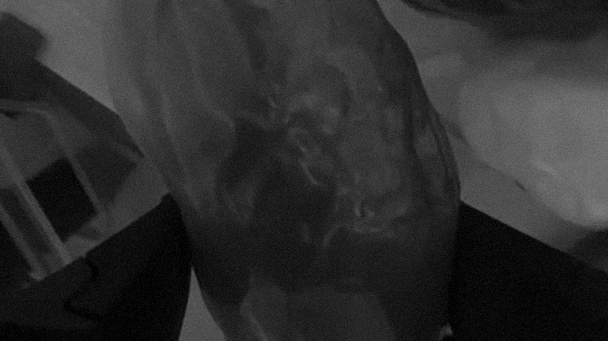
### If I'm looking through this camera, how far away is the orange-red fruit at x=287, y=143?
approx. 82 millimetres

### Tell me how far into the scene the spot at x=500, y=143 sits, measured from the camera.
approx. 167 millimetres

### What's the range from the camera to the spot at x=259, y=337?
approx. 92 millimetres

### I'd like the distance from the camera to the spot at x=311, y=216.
approx. 84 millimetres

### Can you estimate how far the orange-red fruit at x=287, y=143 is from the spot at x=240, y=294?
approx. 29 millimetres

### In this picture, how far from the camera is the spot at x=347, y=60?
approx. 81 millimetres

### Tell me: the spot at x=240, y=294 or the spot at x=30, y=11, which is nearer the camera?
the spot at x=240, y=294

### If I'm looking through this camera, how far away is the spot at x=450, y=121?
approx. 231 millimetres

